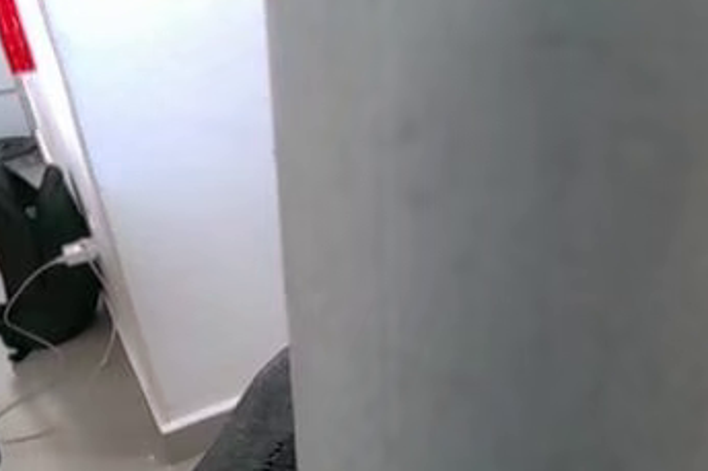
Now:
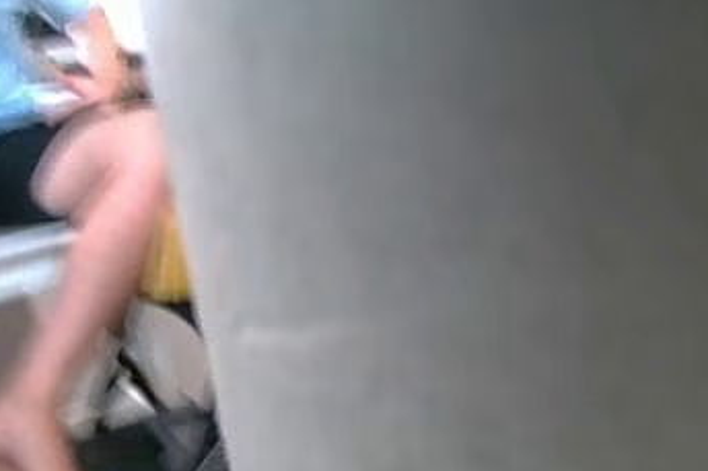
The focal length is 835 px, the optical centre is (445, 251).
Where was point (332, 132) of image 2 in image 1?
out of view
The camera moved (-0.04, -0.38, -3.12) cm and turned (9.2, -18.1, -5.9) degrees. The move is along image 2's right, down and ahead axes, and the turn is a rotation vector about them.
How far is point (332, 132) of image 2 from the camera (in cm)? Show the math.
Same point in image 1: out of view, so can't triangulate
Depth by eye ≈ 4.9 cm
